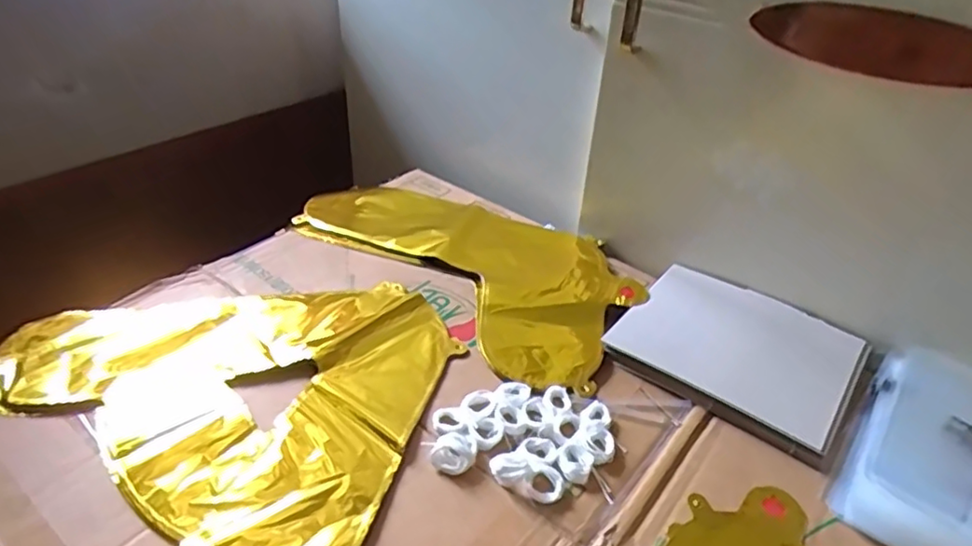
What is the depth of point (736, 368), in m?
0.577
